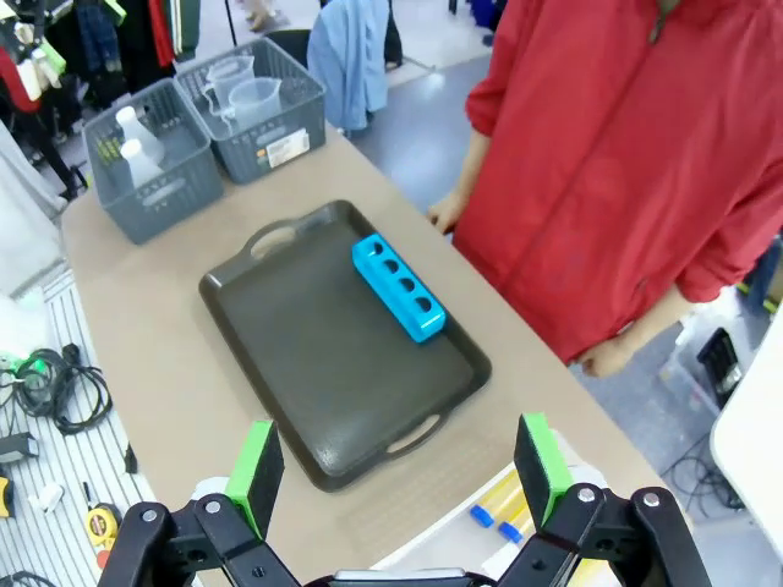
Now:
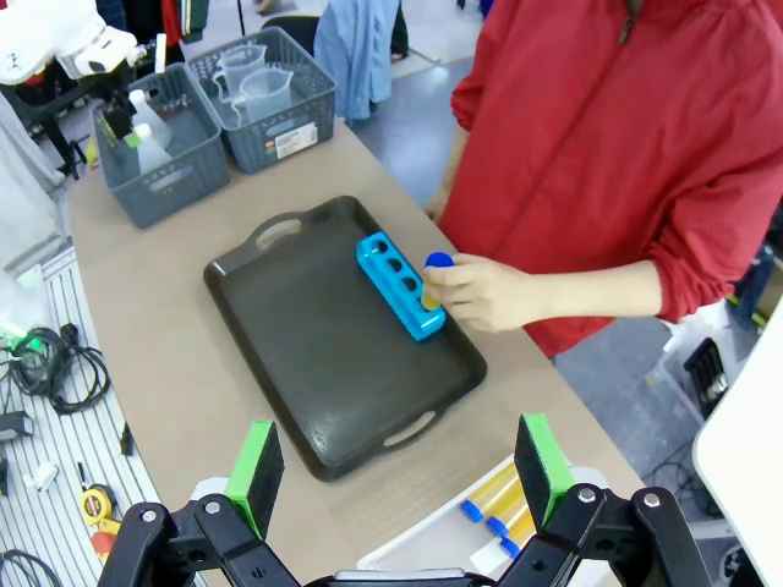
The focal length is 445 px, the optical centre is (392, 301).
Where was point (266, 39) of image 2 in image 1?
[253, 50]
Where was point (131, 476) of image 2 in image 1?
[136, 494]
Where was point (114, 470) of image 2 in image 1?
[119, 488]
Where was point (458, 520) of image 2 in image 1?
[468, 526]
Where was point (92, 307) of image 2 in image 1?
[90, 324]
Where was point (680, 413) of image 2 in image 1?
[696, 407]
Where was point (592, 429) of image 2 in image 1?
[605, 425]
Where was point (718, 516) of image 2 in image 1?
[740, 509]
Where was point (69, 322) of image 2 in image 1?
[70, 342]
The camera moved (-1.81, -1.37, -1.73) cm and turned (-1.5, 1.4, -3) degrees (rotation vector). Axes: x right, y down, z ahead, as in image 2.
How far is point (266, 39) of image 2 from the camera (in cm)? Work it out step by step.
Match in image 1: (253, 50)
Lens distortion: too large to triangulate
Depth by eye: about 83.9 cm
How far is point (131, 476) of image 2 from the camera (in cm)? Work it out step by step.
Match in image 1: (136, 494)
Lens distortion: too large to triangulate
Depth by eye: about 65.5 cm
